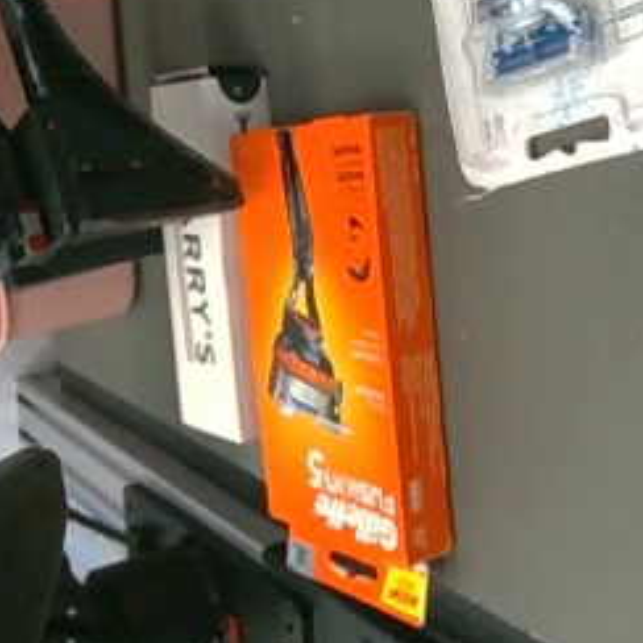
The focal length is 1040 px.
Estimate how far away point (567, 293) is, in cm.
34.8
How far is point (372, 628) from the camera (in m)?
0.47
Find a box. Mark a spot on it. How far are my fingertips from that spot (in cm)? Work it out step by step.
Where the fingertips would meet: pixel (371, 468), depth ~ 14.9 cm
Box: pixel (335, 212), depth ~ 40.5 cm
Ahead = object depth - fingertip depth = 40.5 - 14.9 = 25.6 cm
Right of the fingertips ~ -2.0 cm
Down from the fingertips ~ -6.5 cm
Distance = sqrt(ahead**2 + right**2 + down**2) = sqrt(25.6**2 + (-2.0)**2 + (-6.5)**2) = 26.5 cm
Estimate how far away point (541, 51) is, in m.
0.33
